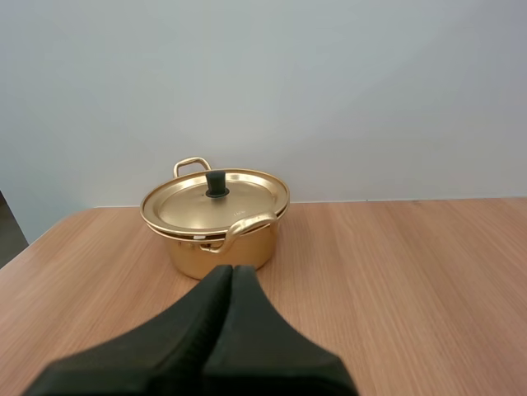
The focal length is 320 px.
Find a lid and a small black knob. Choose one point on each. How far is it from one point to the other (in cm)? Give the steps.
Lid: pixel (200, 202), depth ≈ 35.6 cm
Small black knob: pixel (216, 190), depth ≈ 36.5 cm
Gap in the image plane ≈ 2.2 cm
Depth gap = 36.5 − 35.6 = 0.9 cm
Distance = √(gap in the image plane² + depth gap²) = √(2.2² + 0.9²) = 2.4 cm
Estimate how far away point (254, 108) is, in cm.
44.4
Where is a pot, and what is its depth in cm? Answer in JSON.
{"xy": [216, 218], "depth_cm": 32.2}
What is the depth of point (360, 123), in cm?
44.7
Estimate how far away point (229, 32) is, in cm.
39.9
